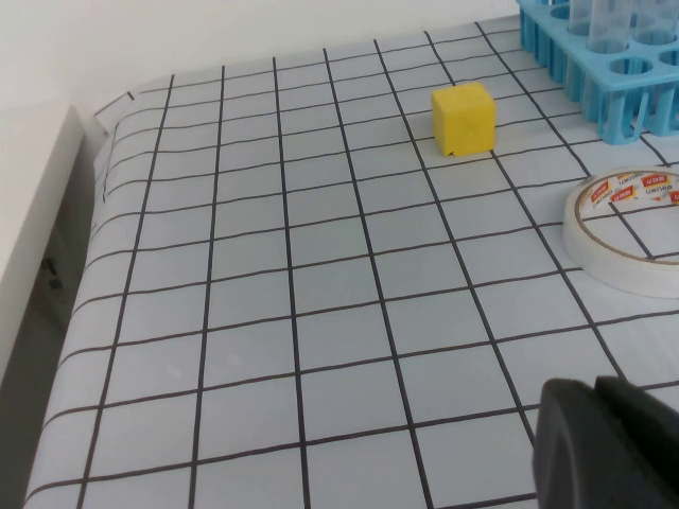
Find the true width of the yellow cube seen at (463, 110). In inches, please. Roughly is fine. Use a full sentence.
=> The yellow cube seen at (463, 110) is approximately 2 inches in width.
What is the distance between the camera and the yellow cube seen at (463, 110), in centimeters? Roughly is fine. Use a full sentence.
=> From the lens, the yellow cube seen at (463, 110) is about 45 centimeters away.
